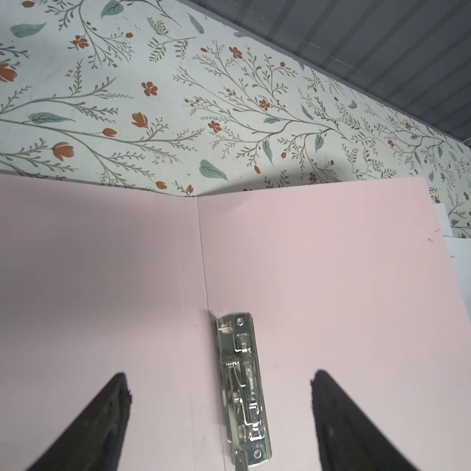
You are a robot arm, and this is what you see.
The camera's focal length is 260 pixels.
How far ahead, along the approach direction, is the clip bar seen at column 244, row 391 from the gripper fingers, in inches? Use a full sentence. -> In the pointing direction, the distance still to close between the jaws and the clip bar seen at column 244, row 391 is 2.7 inches.
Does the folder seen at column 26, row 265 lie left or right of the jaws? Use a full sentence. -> To line up with the folder seen at column 26, row 265, the gripper must shift left.
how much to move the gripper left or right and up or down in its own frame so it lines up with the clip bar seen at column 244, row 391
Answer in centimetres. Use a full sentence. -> The sideways and vertical offset from the gripper's axis to the clip bar seen at column 244, row 391 is 2.1 centimetres to the right and 10.2 centimetres down.
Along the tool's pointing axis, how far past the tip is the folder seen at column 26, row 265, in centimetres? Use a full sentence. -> To be level with the folder seen at column 26, row 265, the gripper must still advance 9.0 centimetres.
